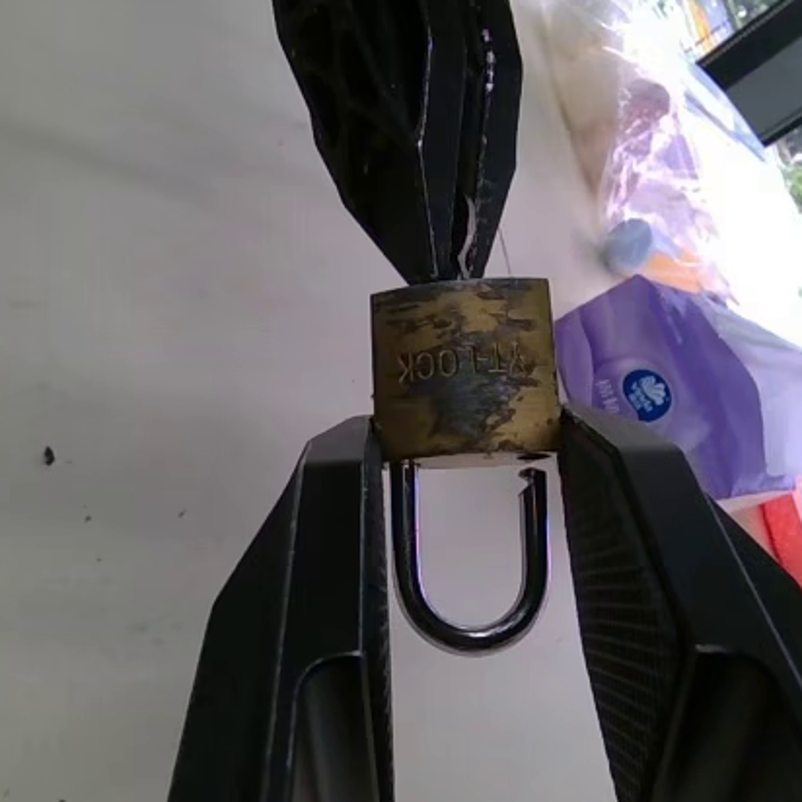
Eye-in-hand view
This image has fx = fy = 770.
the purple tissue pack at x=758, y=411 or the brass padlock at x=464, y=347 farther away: The purple tissue pack
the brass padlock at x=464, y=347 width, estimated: 2.3 cm
